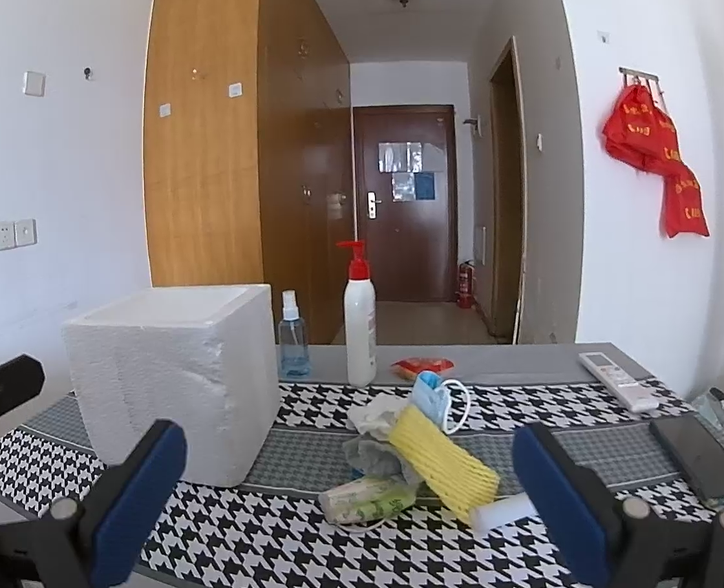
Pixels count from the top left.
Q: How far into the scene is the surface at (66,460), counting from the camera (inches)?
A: The depth is 12.9 inches.
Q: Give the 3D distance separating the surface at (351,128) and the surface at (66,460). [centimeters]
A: Looks like 390.4 centimeters.
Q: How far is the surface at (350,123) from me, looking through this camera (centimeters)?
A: Estimated at 374.7 centimeters.
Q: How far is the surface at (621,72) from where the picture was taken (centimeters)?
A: Roughly 112.6 centimeters from the viewpoint.
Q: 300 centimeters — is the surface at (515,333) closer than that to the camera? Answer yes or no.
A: Yes.
